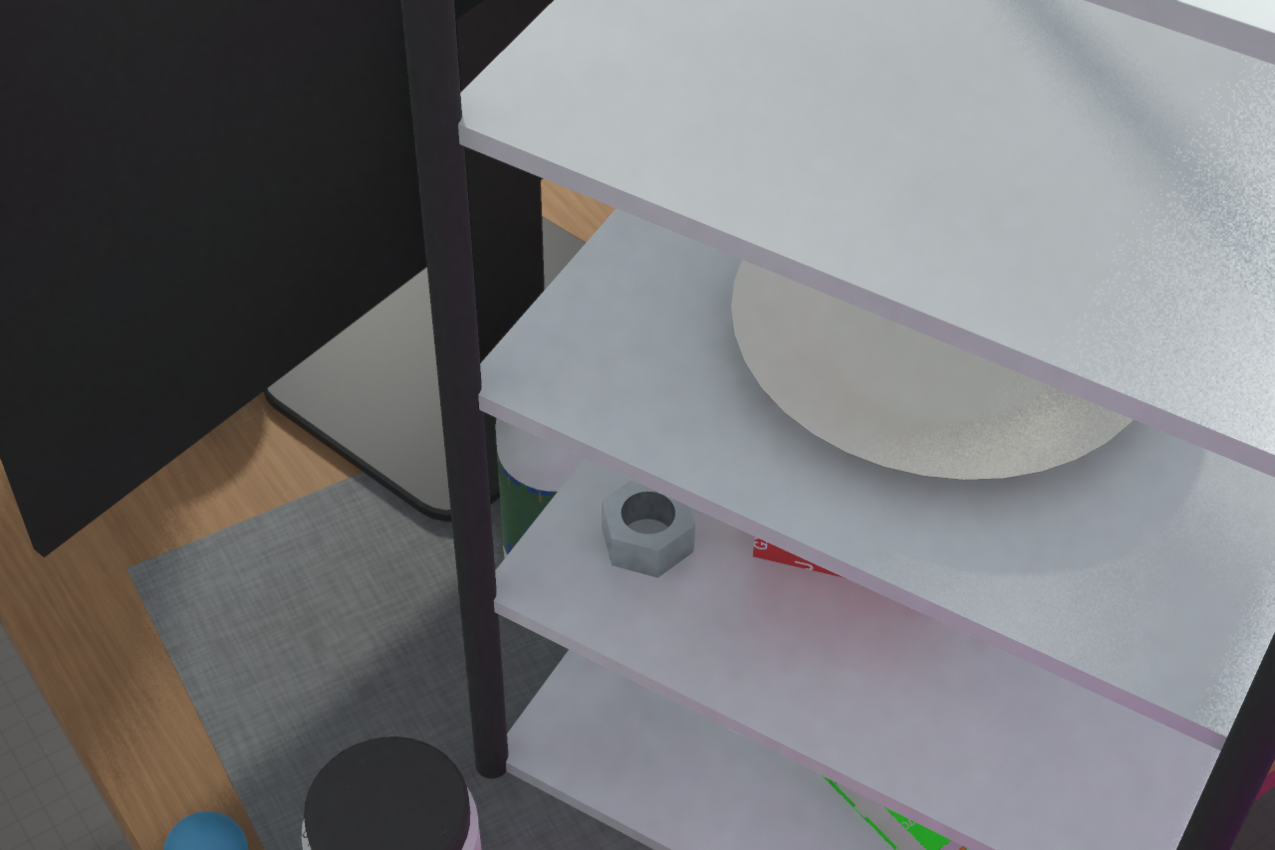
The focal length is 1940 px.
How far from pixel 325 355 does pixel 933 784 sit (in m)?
0.499

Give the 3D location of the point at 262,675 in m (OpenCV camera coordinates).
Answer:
(-0.196, 0.131, 1.016)

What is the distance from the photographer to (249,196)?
918mm

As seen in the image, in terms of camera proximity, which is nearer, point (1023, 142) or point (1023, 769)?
point (1023, 142)

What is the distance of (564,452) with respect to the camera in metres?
0.967

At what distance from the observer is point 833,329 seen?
2.575 feet

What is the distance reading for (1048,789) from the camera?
0.809 metres

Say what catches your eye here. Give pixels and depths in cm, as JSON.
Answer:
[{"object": "monitor", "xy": [233, 240], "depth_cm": 92.5}]

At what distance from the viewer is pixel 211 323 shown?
0.944 meters

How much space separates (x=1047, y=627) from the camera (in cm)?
69.5

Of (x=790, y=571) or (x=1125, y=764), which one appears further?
(x=790, y=571)

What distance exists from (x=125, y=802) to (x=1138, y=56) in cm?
60.5

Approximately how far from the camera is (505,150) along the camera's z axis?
657mm

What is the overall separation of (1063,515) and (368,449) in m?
0.490

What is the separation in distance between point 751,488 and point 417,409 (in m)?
0.427

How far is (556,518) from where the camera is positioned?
0.900 m

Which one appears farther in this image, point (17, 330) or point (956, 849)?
point (956, 849)

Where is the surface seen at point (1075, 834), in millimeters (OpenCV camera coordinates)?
(179, 168, 796)
